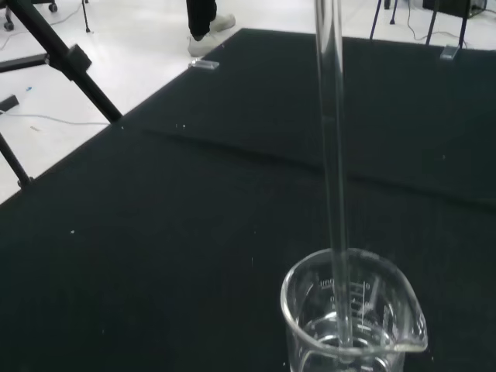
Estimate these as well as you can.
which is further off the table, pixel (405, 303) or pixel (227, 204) pixel (405, 303)
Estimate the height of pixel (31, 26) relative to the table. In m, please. 0.125
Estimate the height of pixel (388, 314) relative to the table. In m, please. 0.069
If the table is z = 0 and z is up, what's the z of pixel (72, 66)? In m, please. 0.072
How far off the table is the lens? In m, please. 0.300
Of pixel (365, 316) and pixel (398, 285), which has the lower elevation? pixel (365, 316)
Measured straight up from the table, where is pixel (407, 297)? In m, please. 0.097
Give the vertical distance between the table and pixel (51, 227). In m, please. 0.000
